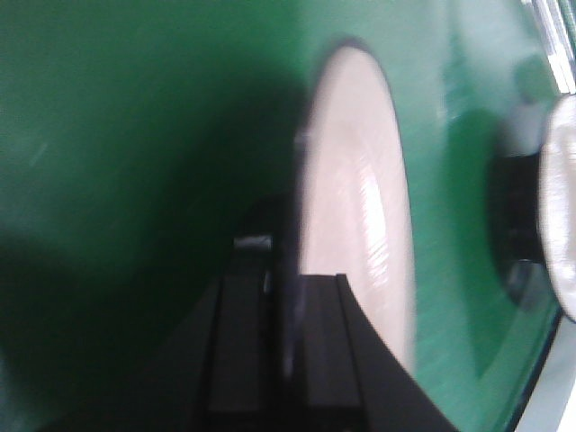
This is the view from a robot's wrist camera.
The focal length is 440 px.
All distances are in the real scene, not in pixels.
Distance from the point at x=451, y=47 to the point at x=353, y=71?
21.2 cm.

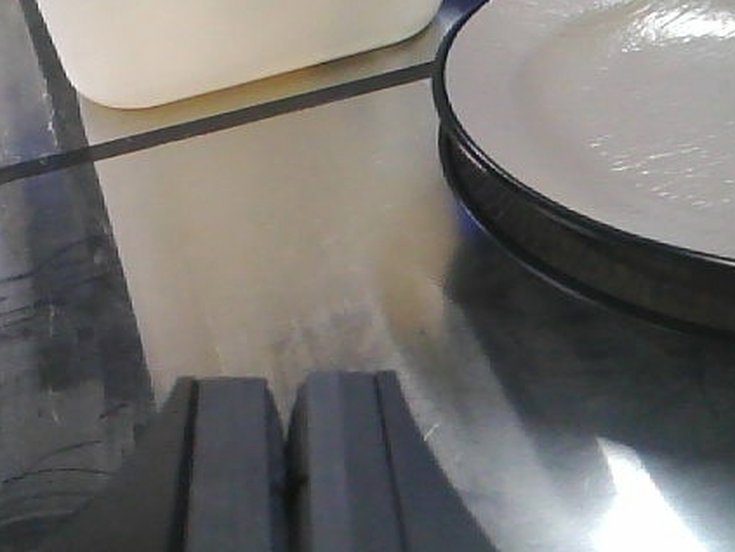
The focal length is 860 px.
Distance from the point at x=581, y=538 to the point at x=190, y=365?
14.8 cm.

